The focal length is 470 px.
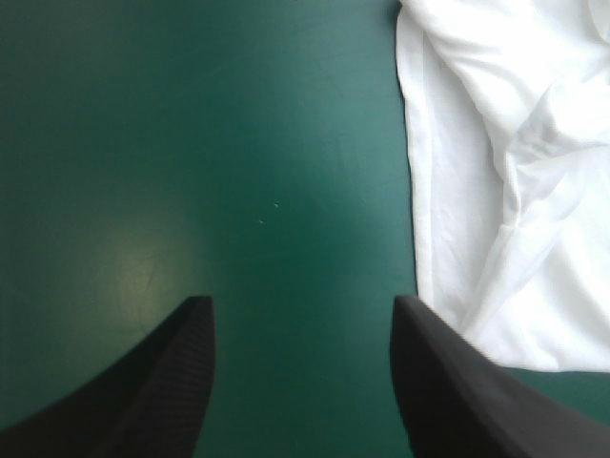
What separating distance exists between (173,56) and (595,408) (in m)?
0.322

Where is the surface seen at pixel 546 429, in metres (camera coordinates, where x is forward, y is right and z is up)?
(0.065, 0.033, -0.030)

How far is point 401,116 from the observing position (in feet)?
0.908

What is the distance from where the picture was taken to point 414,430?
101 millimetres

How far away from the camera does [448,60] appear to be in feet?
0.885

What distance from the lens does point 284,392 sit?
0.287m

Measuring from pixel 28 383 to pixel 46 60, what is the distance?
19.9cm

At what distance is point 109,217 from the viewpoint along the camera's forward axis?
29.0 cm

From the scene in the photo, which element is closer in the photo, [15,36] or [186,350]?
[186,350]

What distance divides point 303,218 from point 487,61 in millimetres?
137

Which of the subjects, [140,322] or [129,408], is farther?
[140,322]

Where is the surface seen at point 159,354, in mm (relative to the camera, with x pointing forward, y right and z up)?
(87, -26, -27)

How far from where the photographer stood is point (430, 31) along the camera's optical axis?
26.7cm

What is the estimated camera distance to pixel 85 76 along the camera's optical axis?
0.287 metres

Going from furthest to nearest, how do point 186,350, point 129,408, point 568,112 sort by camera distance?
point 568,112
point 186,350
point 129,408

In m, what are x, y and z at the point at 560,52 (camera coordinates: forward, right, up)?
(0.268, 0.146, 0.086)

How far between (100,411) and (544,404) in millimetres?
66

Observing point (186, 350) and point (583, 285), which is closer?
point (186, 350)

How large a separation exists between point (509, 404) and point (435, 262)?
8.31 inches

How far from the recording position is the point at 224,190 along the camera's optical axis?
28.5cm

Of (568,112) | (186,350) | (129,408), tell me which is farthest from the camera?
(568,112)

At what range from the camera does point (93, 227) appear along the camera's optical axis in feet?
0.953

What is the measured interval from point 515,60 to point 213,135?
0.179 meters
